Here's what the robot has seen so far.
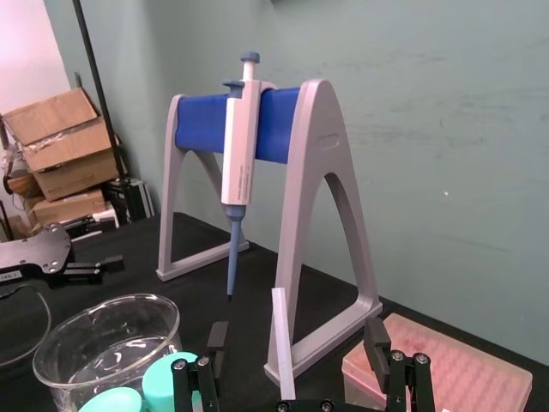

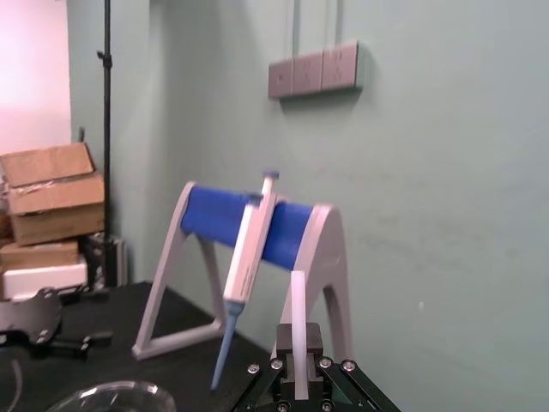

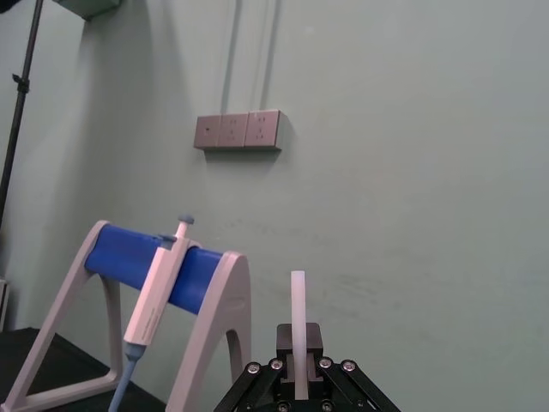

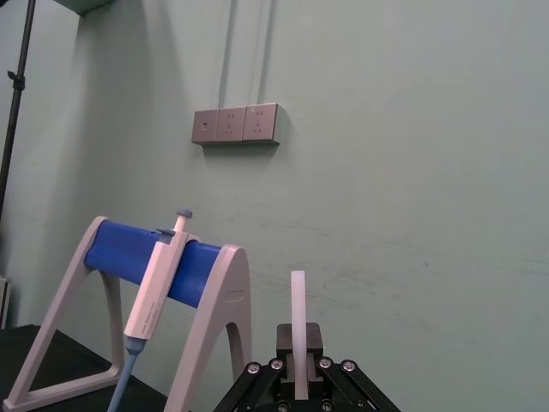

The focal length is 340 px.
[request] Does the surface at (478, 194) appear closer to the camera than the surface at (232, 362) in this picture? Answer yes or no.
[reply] no
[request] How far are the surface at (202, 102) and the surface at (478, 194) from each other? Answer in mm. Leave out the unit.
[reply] 724
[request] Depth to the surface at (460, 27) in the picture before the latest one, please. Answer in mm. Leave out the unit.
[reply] 628
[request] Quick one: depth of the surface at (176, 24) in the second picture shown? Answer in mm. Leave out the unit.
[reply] 1251
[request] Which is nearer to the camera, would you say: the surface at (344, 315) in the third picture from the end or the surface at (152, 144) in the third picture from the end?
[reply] surface at (344, 315) in the third picture from the end
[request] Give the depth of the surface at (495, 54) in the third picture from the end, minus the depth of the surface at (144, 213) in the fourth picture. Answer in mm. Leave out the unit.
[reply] -486
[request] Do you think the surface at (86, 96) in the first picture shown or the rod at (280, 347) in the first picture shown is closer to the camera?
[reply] rod at (280, 347) in the first picture shown
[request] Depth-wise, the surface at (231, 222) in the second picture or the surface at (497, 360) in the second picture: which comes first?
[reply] surface at (231, 222) in the second picture
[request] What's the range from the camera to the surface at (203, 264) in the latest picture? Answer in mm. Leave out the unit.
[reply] 371
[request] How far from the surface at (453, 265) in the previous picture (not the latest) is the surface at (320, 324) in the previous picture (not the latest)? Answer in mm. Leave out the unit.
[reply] 284
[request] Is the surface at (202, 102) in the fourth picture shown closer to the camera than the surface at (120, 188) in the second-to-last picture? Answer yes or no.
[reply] yes
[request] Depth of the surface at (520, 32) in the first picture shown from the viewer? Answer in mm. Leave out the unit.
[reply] 470
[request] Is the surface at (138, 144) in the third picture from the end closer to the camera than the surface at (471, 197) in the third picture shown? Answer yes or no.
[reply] no
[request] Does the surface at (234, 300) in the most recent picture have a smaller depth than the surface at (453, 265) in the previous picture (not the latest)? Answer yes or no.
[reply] yes
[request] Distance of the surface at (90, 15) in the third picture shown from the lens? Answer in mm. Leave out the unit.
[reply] 1347
